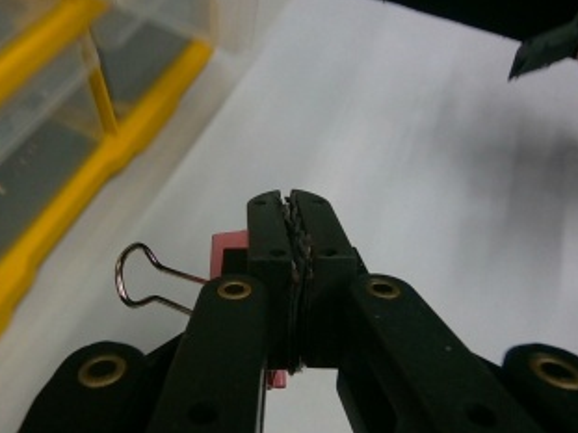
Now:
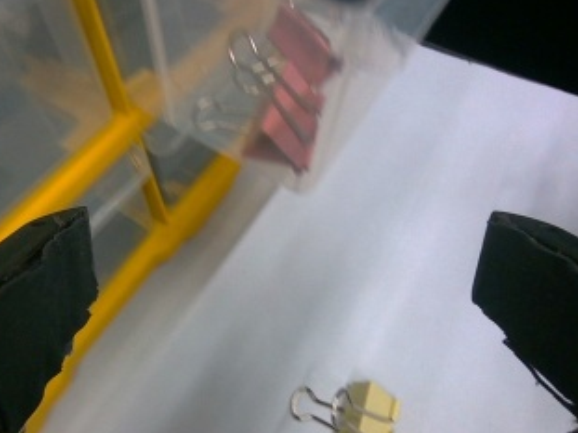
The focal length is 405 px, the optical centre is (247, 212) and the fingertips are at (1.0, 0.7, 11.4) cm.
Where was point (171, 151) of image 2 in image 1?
[119, 46]
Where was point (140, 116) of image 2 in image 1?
[89, 2]
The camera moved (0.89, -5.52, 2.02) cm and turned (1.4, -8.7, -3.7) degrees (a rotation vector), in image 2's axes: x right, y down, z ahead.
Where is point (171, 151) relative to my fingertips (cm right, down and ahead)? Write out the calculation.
Match in image 1: (119, 46)
Lens distortion: small
Without the rotation = (119, 46) rotated by (-1.4, 8.7, 3.7) degrees = (195, 57)
Shift in y = 57 - 151 = -94 px
Pixels from centre = 57 - 212 = -155 px
Depth = (focal length * move down - pixels from centre * move ahead) / shift = (405 * (-5.52) - (-155) * 2.02) / (-94) = (-2235.6 - (-313.1)) / (-94) = -1922.5 / (-94) = 20.5 cm
Right of the camera = (x - centre x) * depth / focal length = (171 - 247) * 20.5 / 405 = -3.8 cm
Down from the camera = (y - centre y) * depth / focal length = (151 - 212) * 20.5 / 405 = -3.1 cm
From the fingertips = (right, down, depth) - fingertips = (-3.8, -3.1, 20.5) - (1.0, 0.7, 11.4) = (-4.8, -3.8, 9.1) cm
Would the fingertips close on that exact spot? no
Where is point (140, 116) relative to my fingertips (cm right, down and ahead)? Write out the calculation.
Match in image 1: (89, 2)
Lens distortion: small
Without the rotation = (89, 2) rotated by (-1.4, 8.7, 3.7) degrees = (170, 16)
Shift in y = 16 - 116 = -100 px
Pixels from centre = 16 - 212 = -196 px
Depth = (focal length * move down - pixels from centre * move ahead) / shift = (405 * (-5.52) - (-196) * 2.02) / (-100) = (-2235.6 - (-395.92)) / (-100) = -1839.68 / (-100) = 18.4 cm
Right of the camera = (x - centre x) * depth / focal length = (140 - 247) * 18.4 / 405 = -4.9 cm
Down from the camera = (y - centre y) * depth / focal length = (116 - 212) * 18.4 / 405 = -4.4 cm
From the fingertips = (right, down, depth) - fingertips = (-4.9, -4.4, 18.4) - (1.0, 0.7, 11.4) = (-5.9, -5.1, 7.0) cm
Would the fingertips close on that exact spot? no
